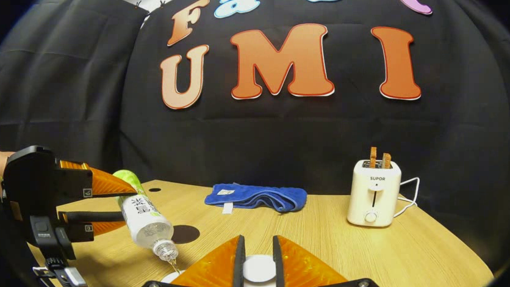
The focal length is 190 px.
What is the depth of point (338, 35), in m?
0.444
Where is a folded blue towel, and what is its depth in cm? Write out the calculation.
Location: (258, 196)
Endpoints: (205, 197), (307, 197)
Size in pixels = 307 - 205 = 102 px
Real size ~ 31.7 cm
Distance from the camera = focal length * real size / size in pixels = 190 * 31.7 / 102 = 59.0 cm
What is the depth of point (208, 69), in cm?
65.6
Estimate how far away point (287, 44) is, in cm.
52.1
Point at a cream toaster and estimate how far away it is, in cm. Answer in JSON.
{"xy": [374, 192], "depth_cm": 32.5}
